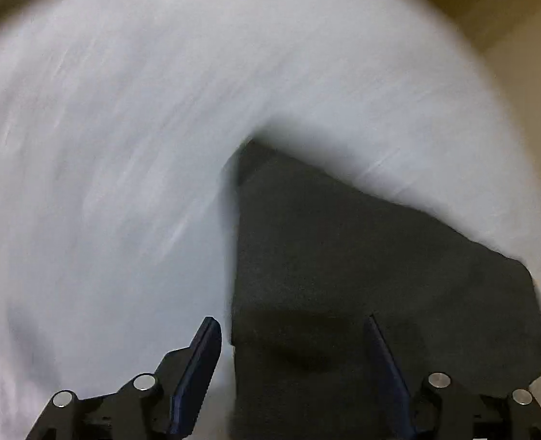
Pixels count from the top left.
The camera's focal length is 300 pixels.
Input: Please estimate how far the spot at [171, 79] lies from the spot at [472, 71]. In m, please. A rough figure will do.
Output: 1.22
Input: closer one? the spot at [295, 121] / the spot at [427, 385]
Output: spot at [427, 385]
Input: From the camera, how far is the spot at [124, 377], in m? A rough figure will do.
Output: 0.14
